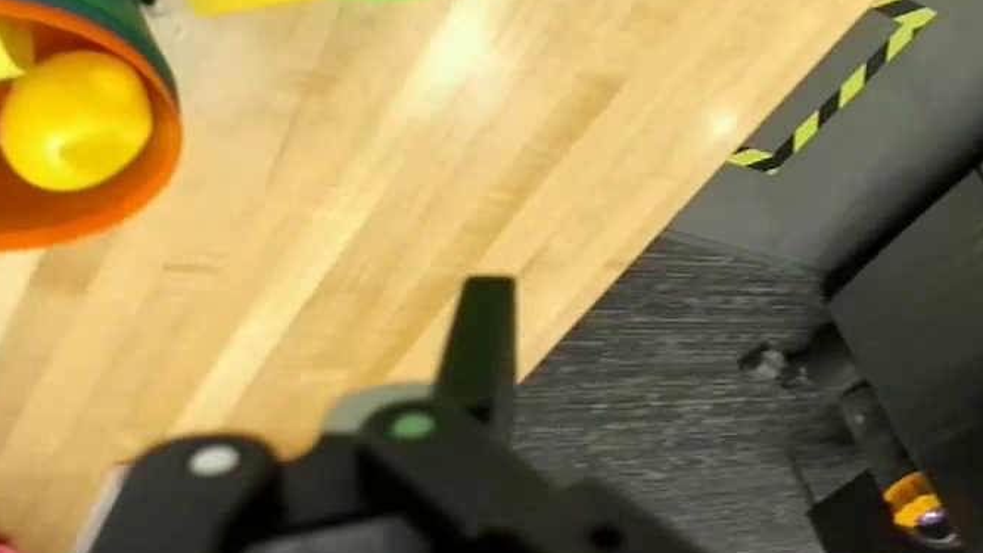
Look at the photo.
1. If this image were split down the middle into two tiles, which tile would lack the lemon, left or right?
(1) left
(2) right
2
2. Which side of the lemon do I nudge, left or right, so it ends up farther from the middle of the image?
(1) left
(2) right
2
